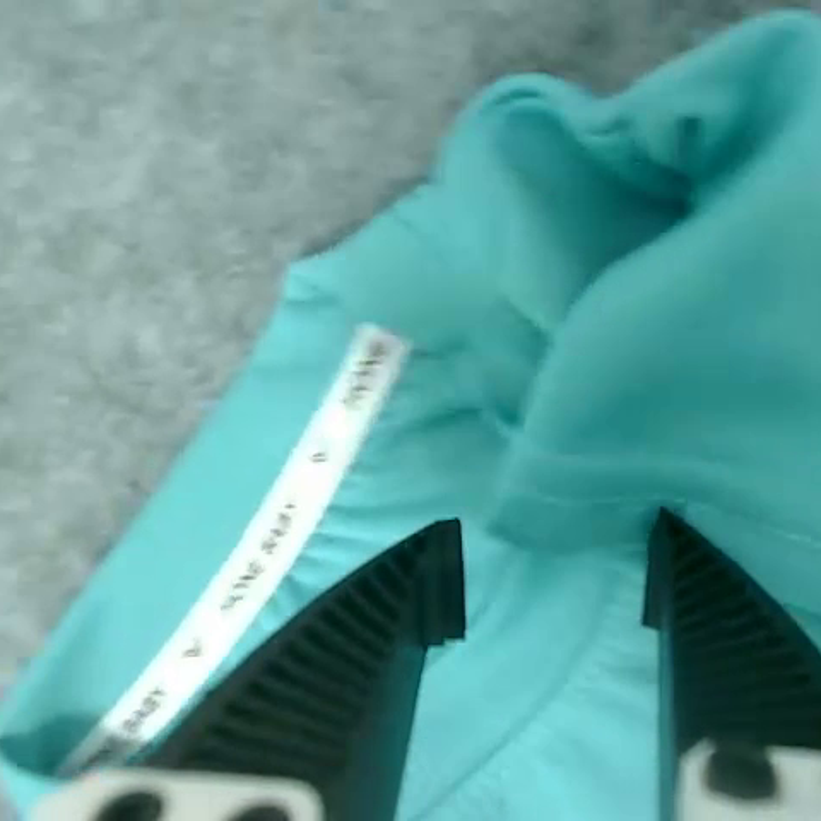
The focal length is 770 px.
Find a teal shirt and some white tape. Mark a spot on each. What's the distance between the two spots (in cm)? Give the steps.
Teal shirt: pixel (784, 308), depth: about 11.4 cm
White tape: pixel (288, 513), depth: about 14.6 cm
Difference across the image: about 8.9 cm
Depth difference = 14.6 - 11.4 = 3.2 cm
Straight-line distance = sqrt(difference across the image^2 + depth difference^2) = sqrt(8.9^2 + 3.2^2) = 9.5 cm
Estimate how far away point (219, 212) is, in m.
0.14
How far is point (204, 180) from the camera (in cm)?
14.1
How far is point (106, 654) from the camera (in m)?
0.16
